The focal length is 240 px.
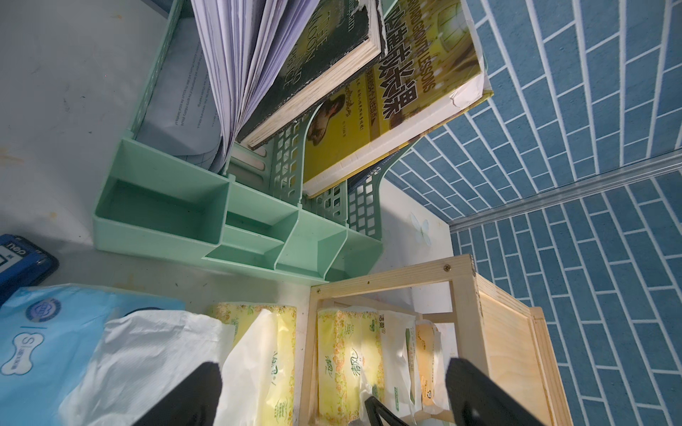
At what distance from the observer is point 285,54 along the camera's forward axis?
0.566ft

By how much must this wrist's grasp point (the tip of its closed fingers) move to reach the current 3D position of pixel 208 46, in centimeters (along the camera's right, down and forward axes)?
(-7.6, -15.4, 5.0)

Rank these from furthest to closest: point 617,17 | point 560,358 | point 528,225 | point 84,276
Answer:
1. point 528,225
2. point 560,358
3. point 617,17
4. point 84,276

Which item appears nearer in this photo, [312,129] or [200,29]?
[200,29]

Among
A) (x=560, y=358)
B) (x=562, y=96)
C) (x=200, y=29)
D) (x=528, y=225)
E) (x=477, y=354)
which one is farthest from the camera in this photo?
(x=528, y=225)

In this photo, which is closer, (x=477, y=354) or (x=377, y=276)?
(x=477, y=354)

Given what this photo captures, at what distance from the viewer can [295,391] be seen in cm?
31.5

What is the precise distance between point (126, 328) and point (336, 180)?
0.27m

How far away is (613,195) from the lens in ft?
2.02

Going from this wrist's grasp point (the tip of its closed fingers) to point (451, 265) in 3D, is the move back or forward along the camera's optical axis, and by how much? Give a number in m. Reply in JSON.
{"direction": "forward", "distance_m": 0.128}

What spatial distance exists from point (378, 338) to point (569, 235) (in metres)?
0.67

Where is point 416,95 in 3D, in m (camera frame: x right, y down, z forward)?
(0.088, -0.132, 0.253)

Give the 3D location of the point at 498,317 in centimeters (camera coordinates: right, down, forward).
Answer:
(20.1, 10.1, 29.0)

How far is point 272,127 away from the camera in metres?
0.32

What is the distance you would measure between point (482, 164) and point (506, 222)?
265 mm

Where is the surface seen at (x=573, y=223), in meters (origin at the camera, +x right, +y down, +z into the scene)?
(0.661, -0.013, 0.656)

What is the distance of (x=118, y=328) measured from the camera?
0.17m

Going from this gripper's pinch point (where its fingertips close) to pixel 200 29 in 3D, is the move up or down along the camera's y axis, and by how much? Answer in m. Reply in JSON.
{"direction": "up", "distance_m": 0.157}

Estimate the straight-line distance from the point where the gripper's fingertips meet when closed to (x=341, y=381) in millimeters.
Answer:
226

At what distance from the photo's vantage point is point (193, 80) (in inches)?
11.83

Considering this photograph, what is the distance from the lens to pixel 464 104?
0.24 metres

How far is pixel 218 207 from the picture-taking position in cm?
23.6

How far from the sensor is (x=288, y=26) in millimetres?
156

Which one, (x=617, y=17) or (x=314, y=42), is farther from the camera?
(x=617, y=17)

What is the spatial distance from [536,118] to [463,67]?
0.40 m

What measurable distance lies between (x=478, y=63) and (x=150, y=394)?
1.164ft

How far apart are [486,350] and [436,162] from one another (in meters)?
0.51
